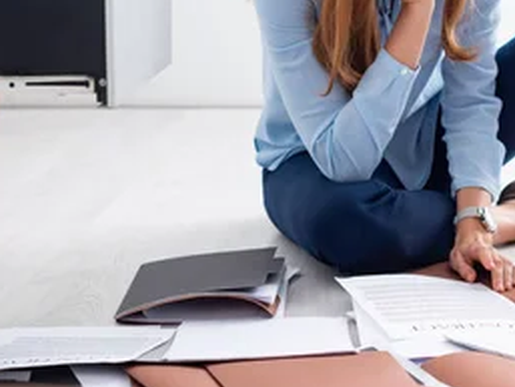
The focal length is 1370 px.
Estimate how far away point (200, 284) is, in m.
1.911
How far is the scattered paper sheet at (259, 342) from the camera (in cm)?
170.3
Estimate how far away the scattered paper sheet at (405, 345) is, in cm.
168.3
